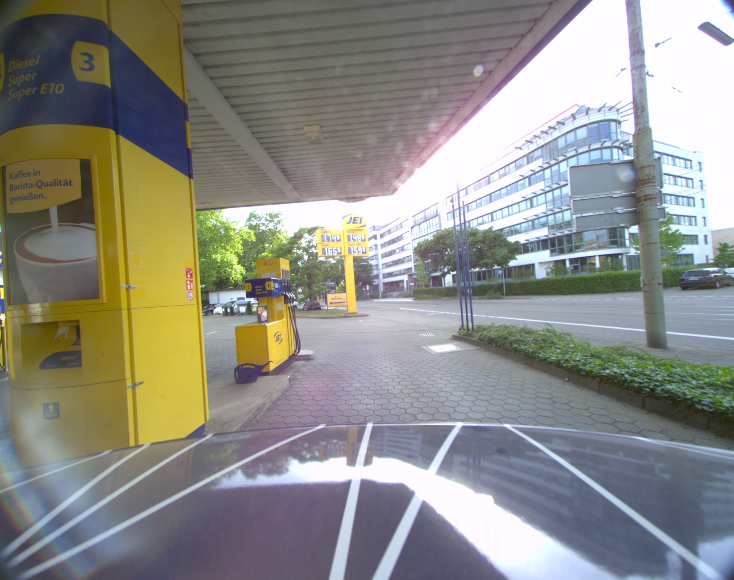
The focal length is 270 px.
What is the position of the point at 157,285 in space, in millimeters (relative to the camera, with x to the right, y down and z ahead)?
(-1815, -36, 2343)

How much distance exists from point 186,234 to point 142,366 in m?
1.29

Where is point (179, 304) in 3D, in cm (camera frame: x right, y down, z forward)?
(-178, 13, 256)

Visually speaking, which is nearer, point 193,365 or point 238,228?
point 193,365

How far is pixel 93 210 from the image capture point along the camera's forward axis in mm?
1862

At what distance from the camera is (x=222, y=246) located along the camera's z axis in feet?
121

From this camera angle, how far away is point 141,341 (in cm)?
214

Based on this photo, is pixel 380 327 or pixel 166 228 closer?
pixel 166 228

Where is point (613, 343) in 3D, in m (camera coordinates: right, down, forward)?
(6.90, 1.48, 7.33)

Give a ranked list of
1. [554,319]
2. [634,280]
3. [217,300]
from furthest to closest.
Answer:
1. [217,300]
2. [634,280]
3. [554,319]

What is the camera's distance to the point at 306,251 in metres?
26.9

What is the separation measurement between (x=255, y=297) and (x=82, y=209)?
329 cm

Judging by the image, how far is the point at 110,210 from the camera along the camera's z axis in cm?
197

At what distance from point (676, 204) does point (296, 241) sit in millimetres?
58000

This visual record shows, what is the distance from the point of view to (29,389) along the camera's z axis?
1.91 metres

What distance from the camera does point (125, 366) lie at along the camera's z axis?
198cm

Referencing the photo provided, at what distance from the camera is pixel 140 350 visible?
2.13 m

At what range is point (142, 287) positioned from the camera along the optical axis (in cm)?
219

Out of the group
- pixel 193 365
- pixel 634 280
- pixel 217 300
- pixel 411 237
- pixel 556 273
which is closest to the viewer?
pixel 193 365

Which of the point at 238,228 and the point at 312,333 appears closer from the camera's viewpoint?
the point at 312,333

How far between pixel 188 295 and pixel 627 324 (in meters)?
13.7

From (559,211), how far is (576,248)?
509 centimetres

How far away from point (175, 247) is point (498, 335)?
7146mm
